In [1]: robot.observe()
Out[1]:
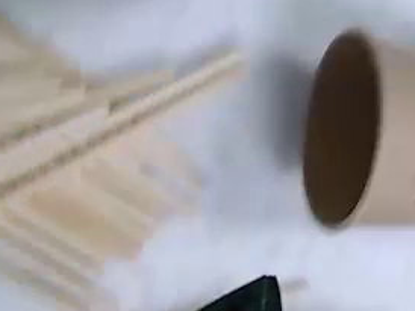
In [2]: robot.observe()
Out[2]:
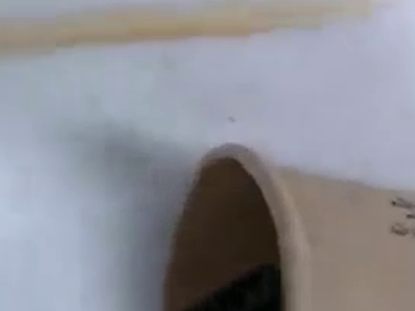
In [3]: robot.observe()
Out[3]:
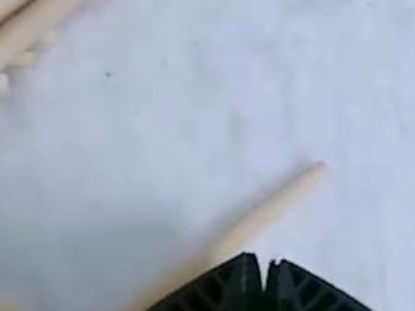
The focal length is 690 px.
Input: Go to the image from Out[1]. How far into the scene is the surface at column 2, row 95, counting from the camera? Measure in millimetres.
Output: roughly 260mm
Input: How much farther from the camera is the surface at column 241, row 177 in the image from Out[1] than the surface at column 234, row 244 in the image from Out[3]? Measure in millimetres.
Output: 129mm
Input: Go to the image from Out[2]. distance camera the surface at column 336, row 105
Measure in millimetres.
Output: roughly 170mm
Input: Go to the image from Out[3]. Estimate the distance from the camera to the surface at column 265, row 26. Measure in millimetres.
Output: roughly 153mm
